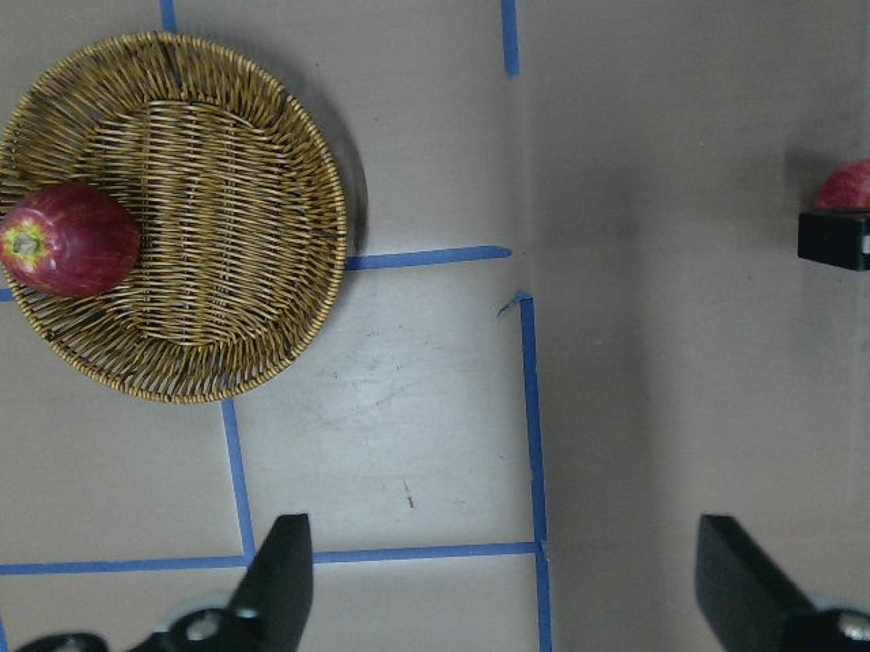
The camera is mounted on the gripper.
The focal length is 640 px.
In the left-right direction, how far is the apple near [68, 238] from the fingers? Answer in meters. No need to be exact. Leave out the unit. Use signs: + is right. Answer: -0.25
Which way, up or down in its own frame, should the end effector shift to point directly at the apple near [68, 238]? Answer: up
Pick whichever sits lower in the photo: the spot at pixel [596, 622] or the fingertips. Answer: the spot at pixel [596, 622]
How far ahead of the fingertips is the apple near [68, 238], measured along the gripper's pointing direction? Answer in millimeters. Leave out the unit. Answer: 244
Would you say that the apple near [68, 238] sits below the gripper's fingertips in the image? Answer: no
